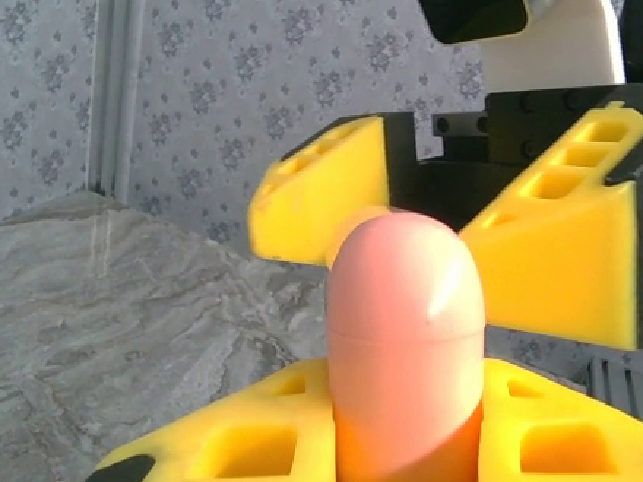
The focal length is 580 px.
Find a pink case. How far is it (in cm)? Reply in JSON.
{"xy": [404, 343], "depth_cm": 6.8}
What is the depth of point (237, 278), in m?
0.69
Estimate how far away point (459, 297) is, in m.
0.07
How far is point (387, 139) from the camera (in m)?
0.20
